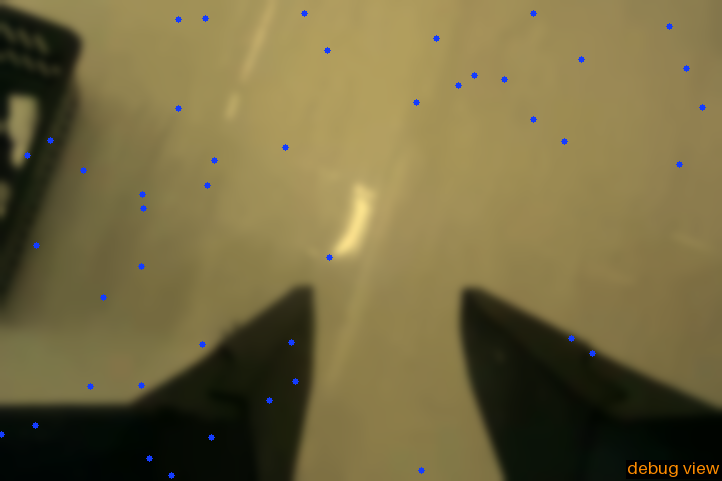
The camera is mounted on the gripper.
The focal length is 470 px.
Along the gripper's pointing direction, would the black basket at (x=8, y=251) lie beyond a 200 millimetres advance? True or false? false
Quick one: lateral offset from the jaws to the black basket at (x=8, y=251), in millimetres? That's 162 millimetres to the left.
